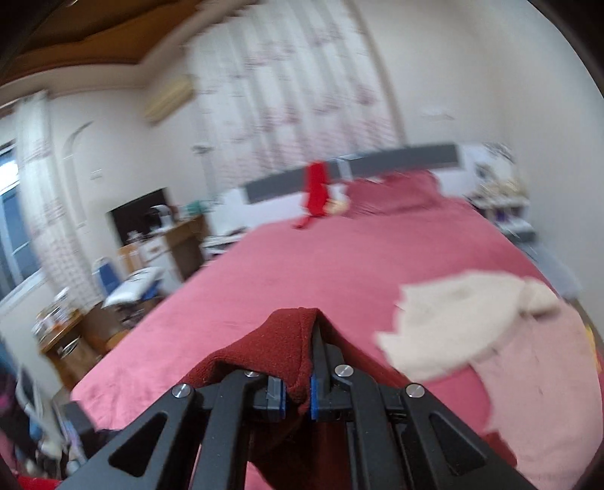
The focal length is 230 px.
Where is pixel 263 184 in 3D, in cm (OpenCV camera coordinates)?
(-30.2, -69.7, 196.5)

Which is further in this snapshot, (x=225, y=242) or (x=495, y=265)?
(x=225, y=242)

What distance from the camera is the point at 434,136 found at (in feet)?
4.767

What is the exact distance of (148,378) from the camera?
1.815ft

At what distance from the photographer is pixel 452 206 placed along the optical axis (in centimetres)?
126.0

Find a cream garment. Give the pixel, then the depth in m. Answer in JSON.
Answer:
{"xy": [453, 317], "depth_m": 0.435}

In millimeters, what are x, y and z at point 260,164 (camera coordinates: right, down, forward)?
(-333, -893, 1939)

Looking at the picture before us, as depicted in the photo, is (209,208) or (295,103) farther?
(209,208)

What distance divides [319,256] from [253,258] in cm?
41.8

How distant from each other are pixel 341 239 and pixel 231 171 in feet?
4.677

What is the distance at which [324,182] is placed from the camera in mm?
1754

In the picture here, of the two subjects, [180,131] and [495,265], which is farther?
[180,131]

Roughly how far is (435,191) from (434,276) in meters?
1.062

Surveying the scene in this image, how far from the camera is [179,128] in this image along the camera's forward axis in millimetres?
2096

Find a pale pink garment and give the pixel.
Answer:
(540,377)

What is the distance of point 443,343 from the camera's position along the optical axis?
1.269 ft

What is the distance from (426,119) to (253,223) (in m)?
1.820

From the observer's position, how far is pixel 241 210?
7.016ft

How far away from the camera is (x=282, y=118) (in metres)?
1.693
